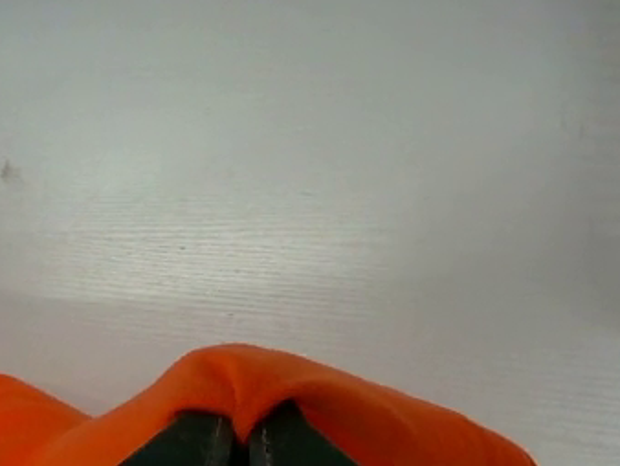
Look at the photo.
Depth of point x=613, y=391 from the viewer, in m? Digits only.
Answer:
0.362
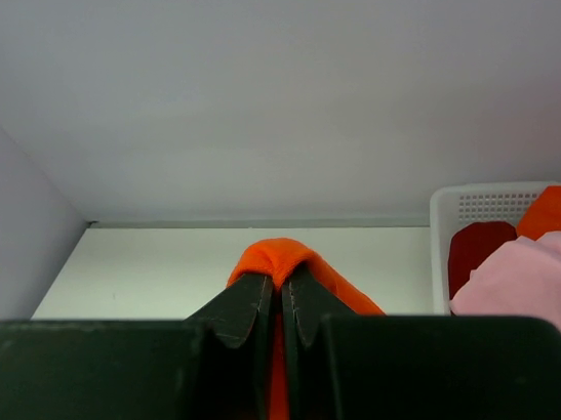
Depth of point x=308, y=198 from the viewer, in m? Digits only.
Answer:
0.853
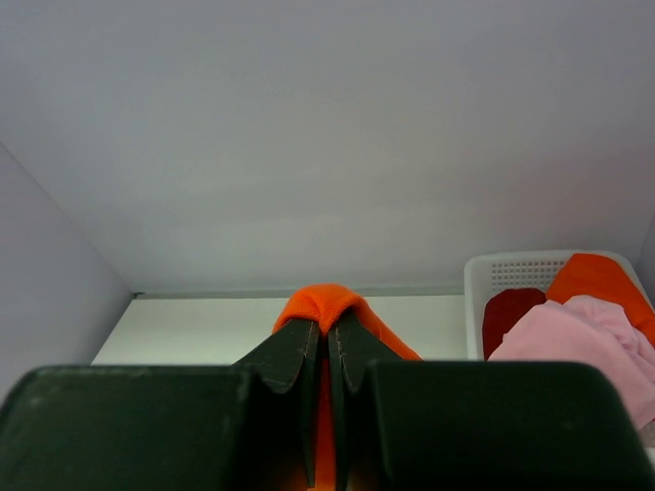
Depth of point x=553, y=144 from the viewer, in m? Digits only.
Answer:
0.612
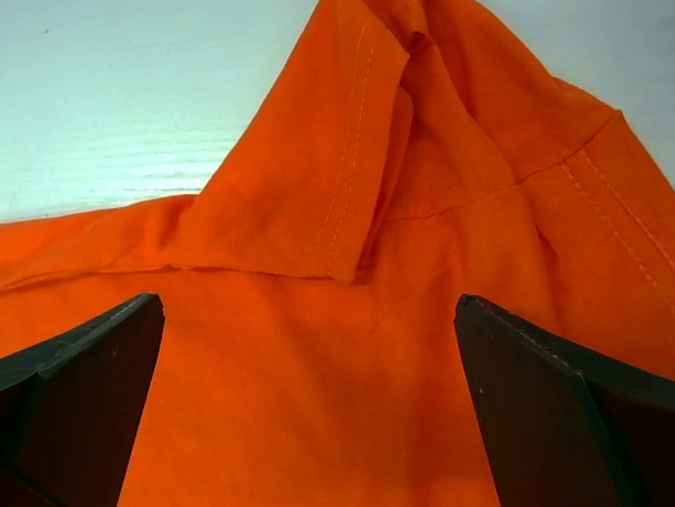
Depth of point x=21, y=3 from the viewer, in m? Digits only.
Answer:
0.247
